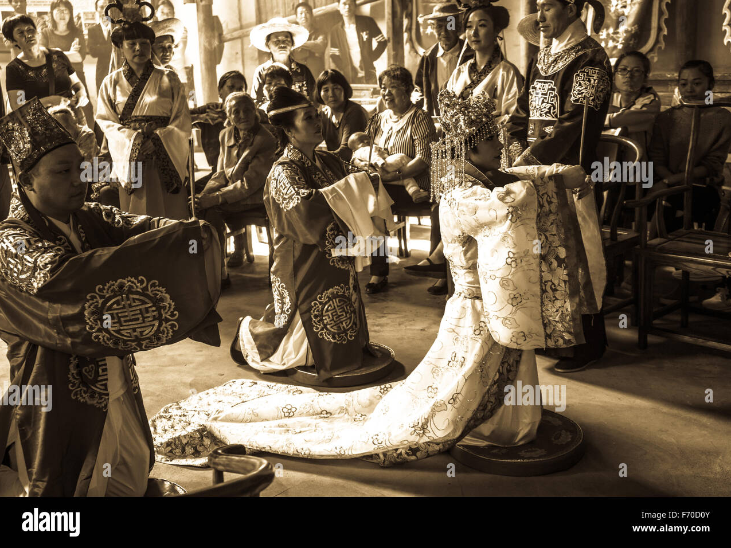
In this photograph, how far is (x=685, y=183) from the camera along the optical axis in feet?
12.6

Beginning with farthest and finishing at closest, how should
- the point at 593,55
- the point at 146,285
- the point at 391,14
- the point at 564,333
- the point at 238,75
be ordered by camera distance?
the point at 391,14 → the point at 238,75 → the point at 593,55 → the point at 564,333 → the point at 146,285

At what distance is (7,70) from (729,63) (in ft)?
18.0

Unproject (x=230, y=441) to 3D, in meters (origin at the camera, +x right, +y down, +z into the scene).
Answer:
(-0.51, 0.63, 2.86)

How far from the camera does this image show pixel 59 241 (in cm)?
204

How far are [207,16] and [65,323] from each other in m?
10.2

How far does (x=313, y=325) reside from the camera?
11.8 ft

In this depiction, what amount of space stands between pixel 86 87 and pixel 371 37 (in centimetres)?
512

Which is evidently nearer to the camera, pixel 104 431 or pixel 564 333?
pixel 104 431

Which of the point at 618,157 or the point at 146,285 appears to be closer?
the point at 146,285

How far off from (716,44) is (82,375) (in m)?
5.18

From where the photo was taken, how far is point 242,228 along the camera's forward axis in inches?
224

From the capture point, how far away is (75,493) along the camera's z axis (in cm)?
203

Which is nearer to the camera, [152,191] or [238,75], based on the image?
[152,191]

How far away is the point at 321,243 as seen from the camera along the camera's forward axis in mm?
3563

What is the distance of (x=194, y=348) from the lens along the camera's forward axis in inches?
163

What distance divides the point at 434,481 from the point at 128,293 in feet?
4.25

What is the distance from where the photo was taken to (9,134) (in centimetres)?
195

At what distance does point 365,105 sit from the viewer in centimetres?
902

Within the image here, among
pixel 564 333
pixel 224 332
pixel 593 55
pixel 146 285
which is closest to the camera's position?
pixel 146 285

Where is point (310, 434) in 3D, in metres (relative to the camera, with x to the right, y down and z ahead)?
(-0.20, 0.60, 2.82)

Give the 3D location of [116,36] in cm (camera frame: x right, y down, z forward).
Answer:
(-164, -156, 499)

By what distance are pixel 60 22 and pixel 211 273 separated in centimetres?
1113
